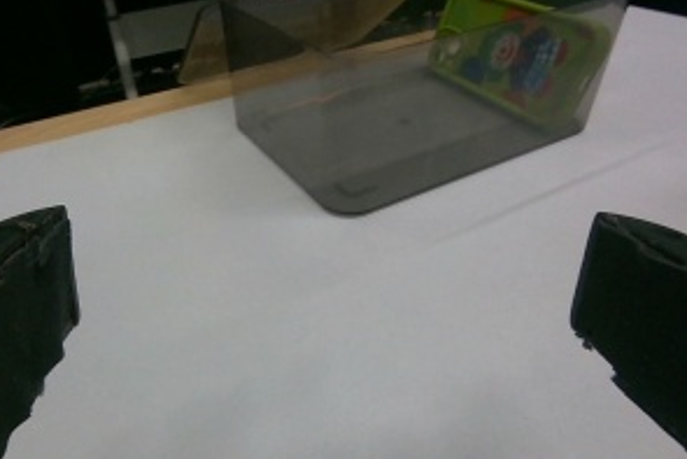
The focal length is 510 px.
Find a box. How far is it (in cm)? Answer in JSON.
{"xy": [415, 64], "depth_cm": 26.3}
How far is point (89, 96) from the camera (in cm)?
169.2
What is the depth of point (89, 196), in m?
0.340
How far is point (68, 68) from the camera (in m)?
1.561
